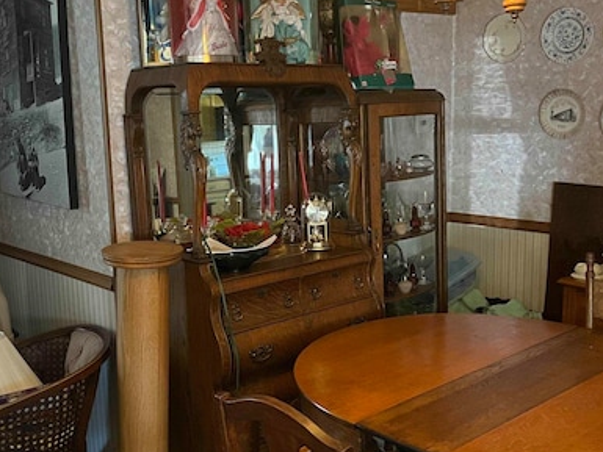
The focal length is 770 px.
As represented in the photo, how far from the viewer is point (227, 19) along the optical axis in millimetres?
2598

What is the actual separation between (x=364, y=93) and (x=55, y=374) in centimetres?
164

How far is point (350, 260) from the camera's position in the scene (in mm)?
2846

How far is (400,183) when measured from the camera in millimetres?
3271

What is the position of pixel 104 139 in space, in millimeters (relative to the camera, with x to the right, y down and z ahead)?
(-711, -310, 2765)

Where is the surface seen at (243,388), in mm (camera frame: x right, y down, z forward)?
(-195, 550, 2565)

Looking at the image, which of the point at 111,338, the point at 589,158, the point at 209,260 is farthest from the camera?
the point at 589,158

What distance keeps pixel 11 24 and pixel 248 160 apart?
1.11 meters

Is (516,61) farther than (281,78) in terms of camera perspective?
Yes

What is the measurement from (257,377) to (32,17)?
165 centimetres

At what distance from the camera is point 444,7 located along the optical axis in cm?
396

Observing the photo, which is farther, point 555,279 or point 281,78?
point 555,279

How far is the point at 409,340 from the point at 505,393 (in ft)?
1.65

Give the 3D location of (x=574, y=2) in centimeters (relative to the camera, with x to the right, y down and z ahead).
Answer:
(127, -104, 360)

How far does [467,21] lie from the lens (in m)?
4.02

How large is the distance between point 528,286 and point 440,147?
103cm

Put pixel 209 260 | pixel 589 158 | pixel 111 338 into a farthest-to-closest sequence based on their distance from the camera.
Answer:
pixel 589 158 → pixel 111 338 → pixel 209 260

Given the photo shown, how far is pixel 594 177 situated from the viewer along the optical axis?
3.63 meters

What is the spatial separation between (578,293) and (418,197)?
796mm

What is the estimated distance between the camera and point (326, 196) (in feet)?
10.4

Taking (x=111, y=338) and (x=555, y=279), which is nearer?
(x=111, y=338)

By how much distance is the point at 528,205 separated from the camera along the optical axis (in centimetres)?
390

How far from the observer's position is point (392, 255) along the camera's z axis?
3.32m
